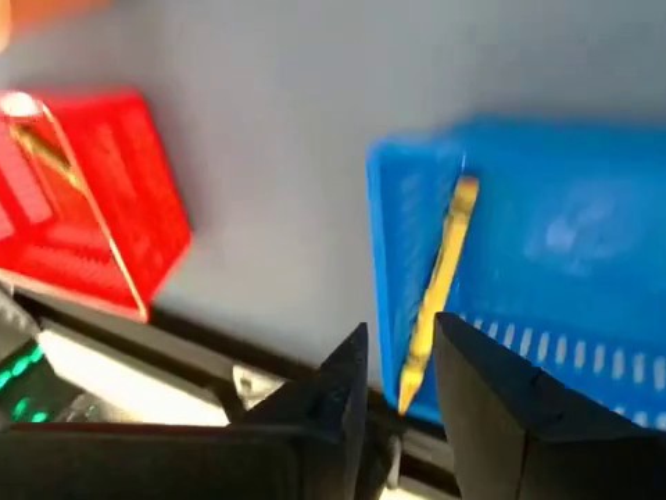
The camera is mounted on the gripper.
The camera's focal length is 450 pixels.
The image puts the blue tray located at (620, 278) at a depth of 0.168 metres.
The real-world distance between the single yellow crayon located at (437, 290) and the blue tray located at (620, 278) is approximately 0.071 metres.
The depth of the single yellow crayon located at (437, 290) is 0.171 metres.
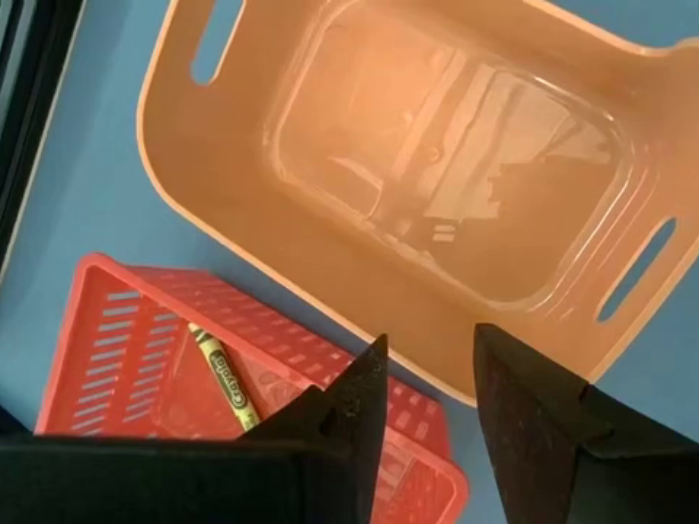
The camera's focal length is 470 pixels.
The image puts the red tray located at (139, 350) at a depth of 0.217 metres.
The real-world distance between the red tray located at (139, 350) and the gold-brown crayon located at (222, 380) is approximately 0.039 metres.
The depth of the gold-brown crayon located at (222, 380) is 0.222 metres.
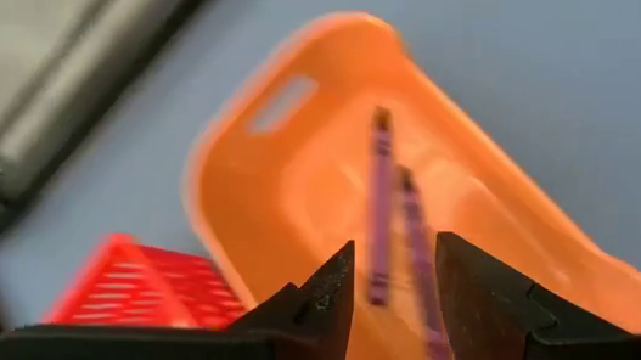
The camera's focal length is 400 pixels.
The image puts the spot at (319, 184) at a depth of 0.201 metres.
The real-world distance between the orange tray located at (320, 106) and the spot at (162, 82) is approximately 0.122 metres.
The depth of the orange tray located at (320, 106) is 0.184 metres.
